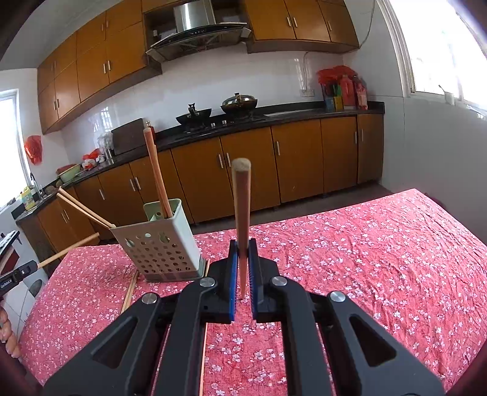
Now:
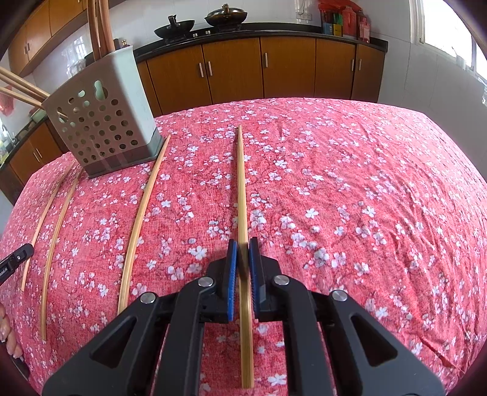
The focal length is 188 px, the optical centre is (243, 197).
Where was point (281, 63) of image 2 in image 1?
[291, 149]
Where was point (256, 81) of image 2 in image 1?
[270, 170]
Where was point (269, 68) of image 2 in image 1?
[281, 156]
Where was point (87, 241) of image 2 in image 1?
hidden
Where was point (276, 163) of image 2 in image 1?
hidden
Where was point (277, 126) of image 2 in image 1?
[285, 254]
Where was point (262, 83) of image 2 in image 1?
[276, 170]
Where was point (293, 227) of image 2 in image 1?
hidden
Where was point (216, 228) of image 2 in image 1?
[247, 328]
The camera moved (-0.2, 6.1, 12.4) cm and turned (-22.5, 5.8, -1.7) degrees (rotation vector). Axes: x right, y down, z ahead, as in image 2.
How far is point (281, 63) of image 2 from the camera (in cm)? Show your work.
In image 1: (291, 149)
Lens distortion: too large to triangulate
Depth by eye ≈ 100.4 cm
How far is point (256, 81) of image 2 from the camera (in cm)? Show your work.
In image 1: (270, 170)
Lens distortion: too large to triangulate
Depth by eye ≈ 109.6 cm
